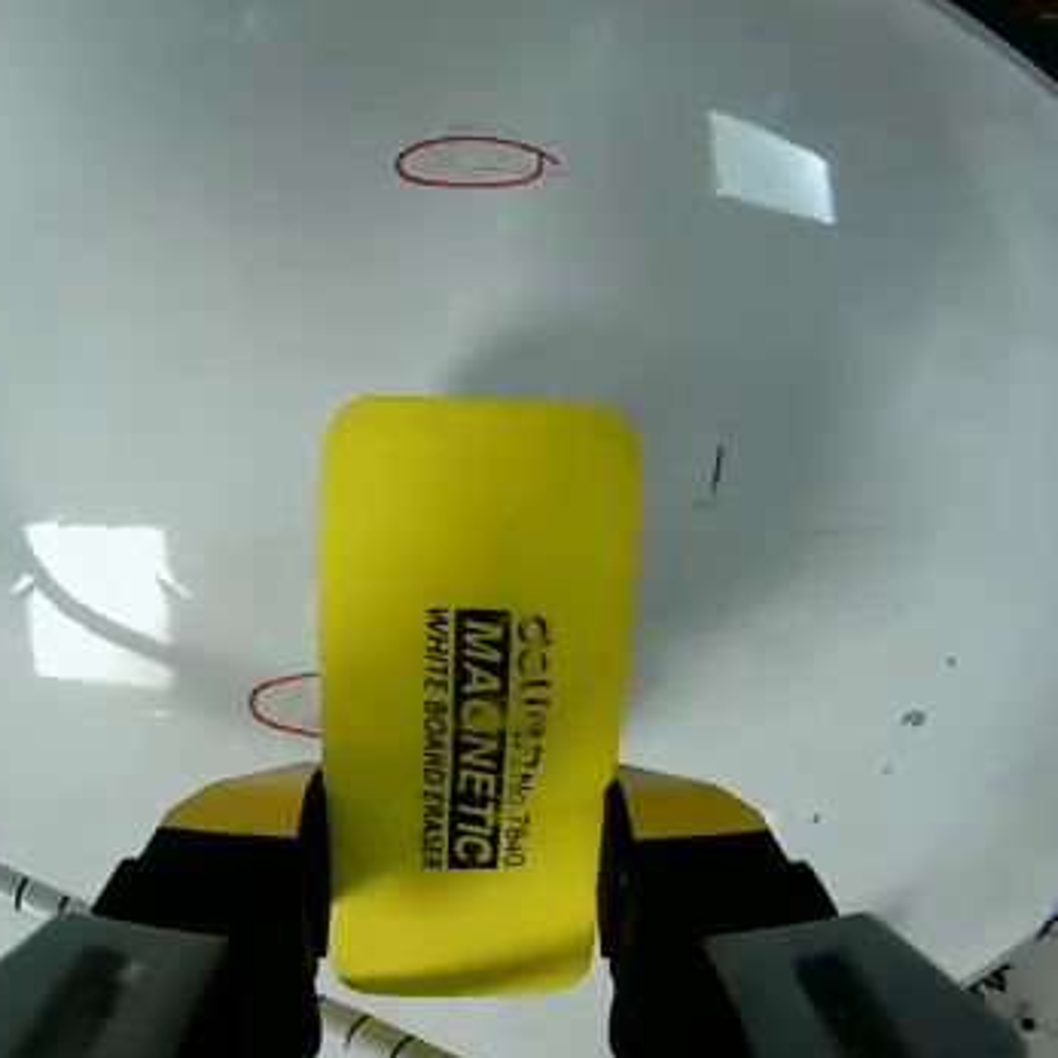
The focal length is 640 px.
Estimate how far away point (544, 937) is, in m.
0.087
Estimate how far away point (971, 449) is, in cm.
19.1
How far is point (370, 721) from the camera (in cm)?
8.9
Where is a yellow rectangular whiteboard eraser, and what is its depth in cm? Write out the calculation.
Position in the image: (480, 519)
Endpoints: (321, 698), (623, 698)
Size in pixels = 623 - 321 = 302 px
True size ≈ 4.5 cm
Depth = focal length × true size / size in pixels = 640 × 4.5 / 302 = 9.5 cm
